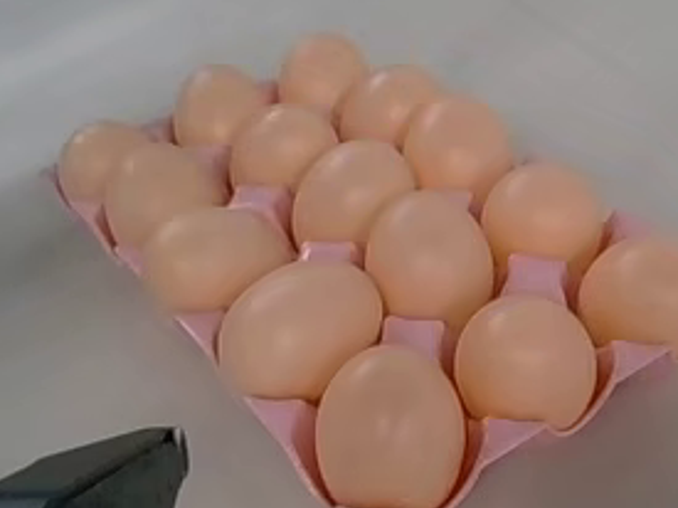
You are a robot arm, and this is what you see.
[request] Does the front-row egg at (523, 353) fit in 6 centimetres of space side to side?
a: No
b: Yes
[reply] b
